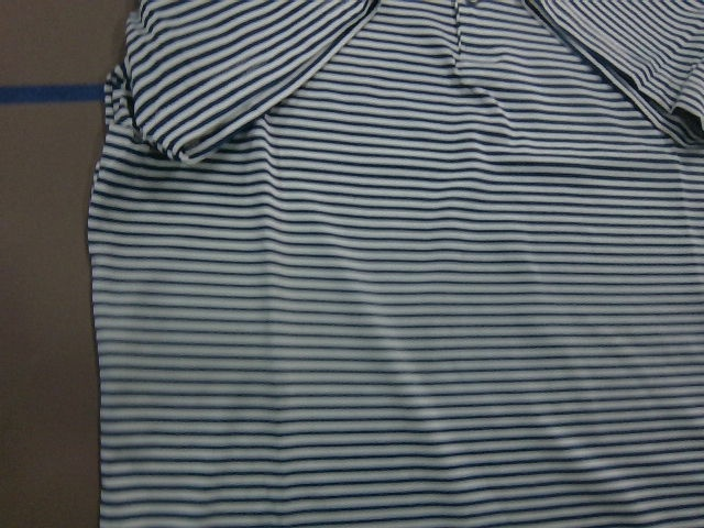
The image puts the spot at (519, 476) at a depth of 10.8 in.
The spot at (278, 215) sits 10.8 in from the camera.
Measured from the camera, the closer of the spot at (142, 39) and the spot at (597, 229) is the spot at (142, 39).
The segment joining the spot at (458, 366) and the spot at (519, 476) has a length of 2.6 in.
The straight-line distance between the spot at (655, 416) and the spot at (142, 39) is 14.0 in.
The estimated depth of the spot at (581, 505) from the camera is 11.0 in.
